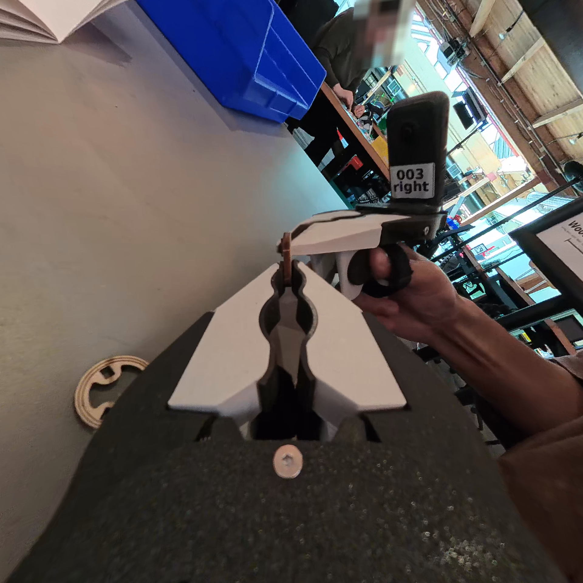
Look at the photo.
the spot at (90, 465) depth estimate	0.053 meters
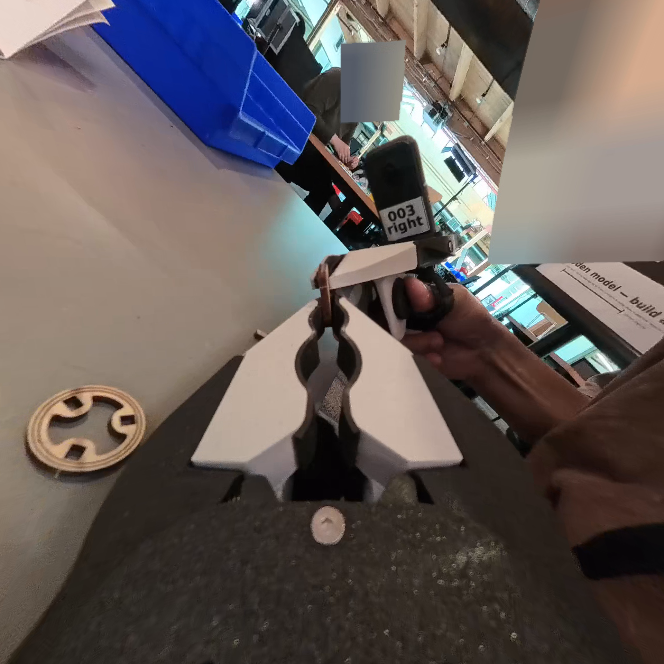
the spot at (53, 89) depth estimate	0.171 meters
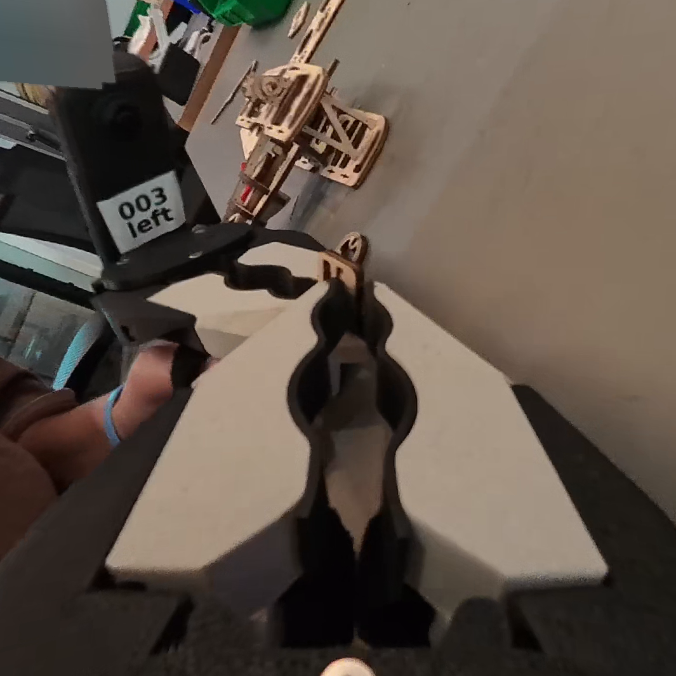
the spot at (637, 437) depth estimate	0.110 meters
